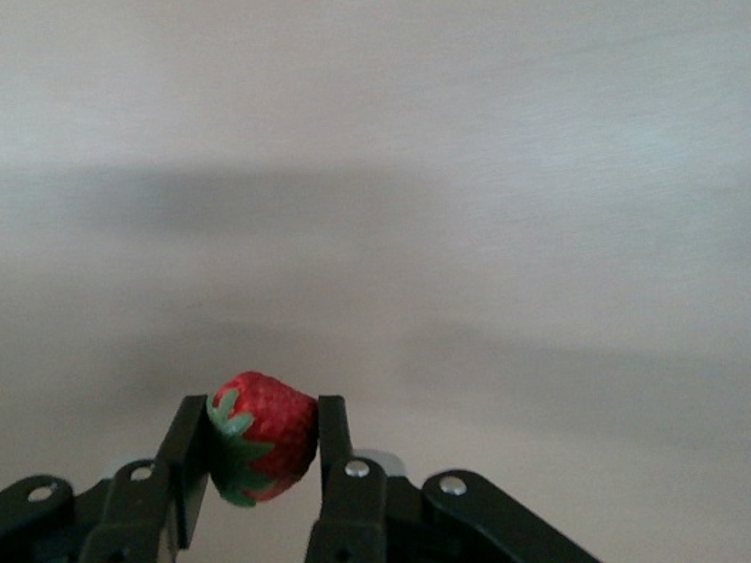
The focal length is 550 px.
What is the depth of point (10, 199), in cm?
26.5
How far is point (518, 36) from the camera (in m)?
0.22
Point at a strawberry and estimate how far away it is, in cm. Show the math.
Location: (265, 421)
Endpoints: (262, 374), (262, 501)
Size in the image = 501 - 374 = 127 px
True size ≈ 3.1 cm
Distance from the camera = focal length × true size / size in the image = 550 × 3.1 / 127 = 13.4 cm
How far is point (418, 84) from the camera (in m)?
0.23
